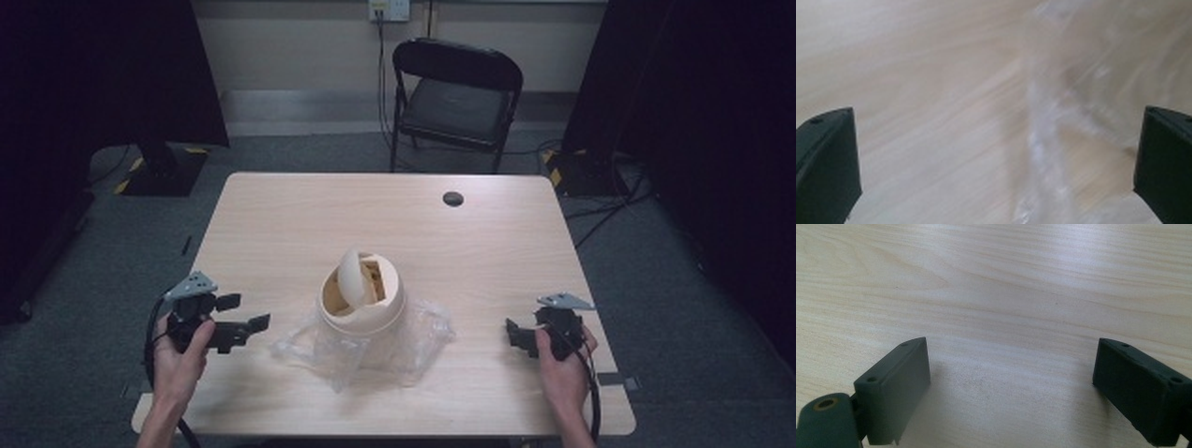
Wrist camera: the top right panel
Determine whether the surface at (800, 19) is positioned at a distance of less than 400mm from the camera. (Y/N)
Y
Any idea how far the surface at (932, 88) is from the plastic wrap near (1113, 71)?
roughly 123mm
Under 370mm from the camera, the plastic wrap near (1113, 71)? (Y/N)
Y
Work out how far the surface at (1011, 59) is from the camera's viewpoint.
roughly 265mm
What's the z-distance of the surface at (932, 88) from the camera?
roughly 232mm
Compare the depth of the surface at (988, 140) and the surface at (1167, 181). Which is farther?
the surface at (988, 140)
